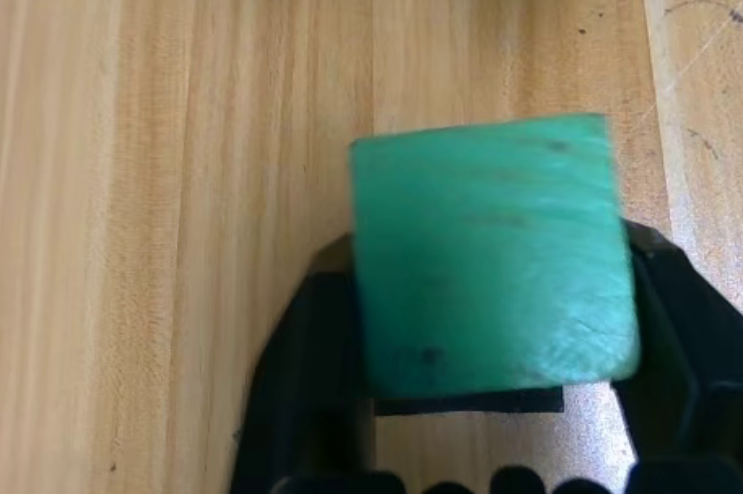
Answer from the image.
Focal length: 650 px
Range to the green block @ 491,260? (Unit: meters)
Estimated at 0.099 m.

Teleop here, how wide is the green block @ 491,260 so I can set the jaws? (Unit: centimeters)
Just about 4.2 cm.

